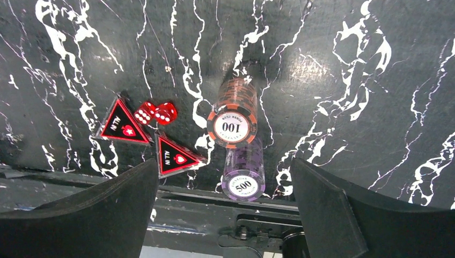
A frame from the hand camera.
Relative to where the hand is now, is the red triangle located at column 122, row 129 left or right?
Left.
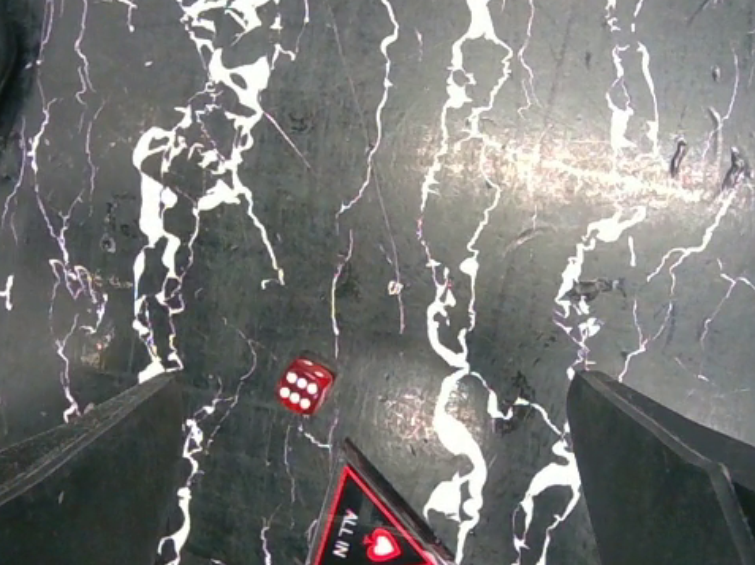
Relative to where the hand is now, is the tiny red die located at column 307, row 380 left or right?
Left.
